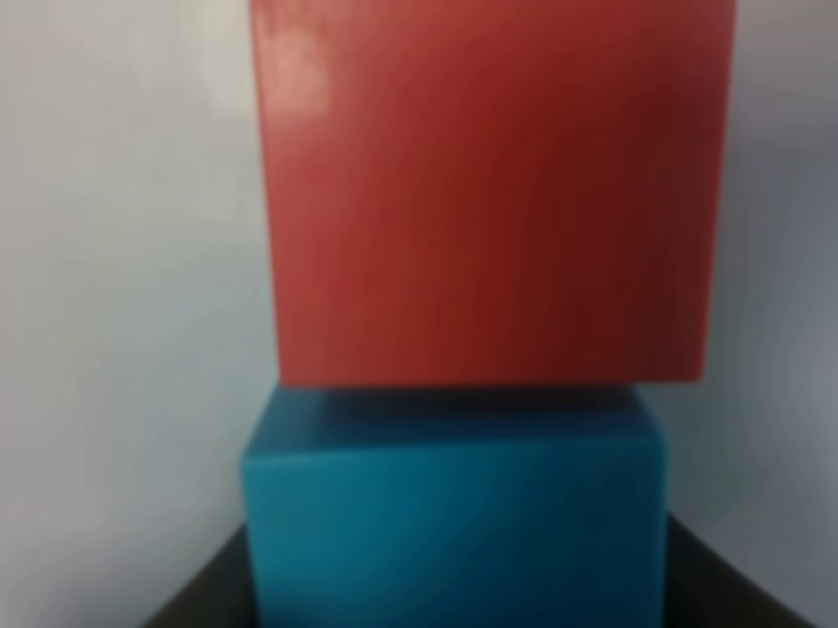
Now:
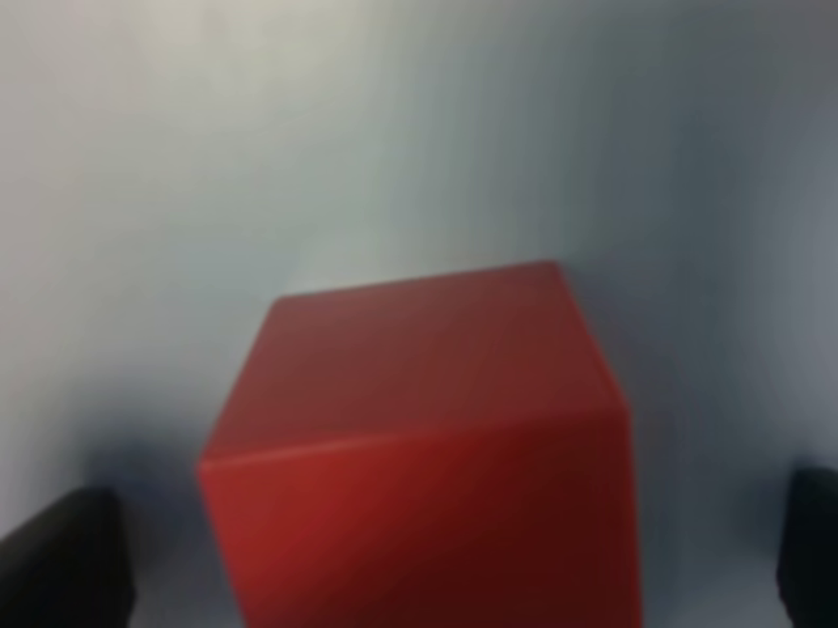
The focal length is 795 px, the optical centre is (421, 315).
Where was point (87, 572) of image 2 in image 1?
on the gripper
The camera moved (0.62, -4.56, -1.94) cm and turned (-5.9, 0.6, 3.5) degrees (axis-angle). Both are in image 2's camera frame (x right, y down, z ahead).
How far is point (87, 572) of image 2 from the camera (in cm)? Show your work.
Same point in image 1: it moves with the camera, so can't triangulate
Estimated depth ≈ 10.7 cm
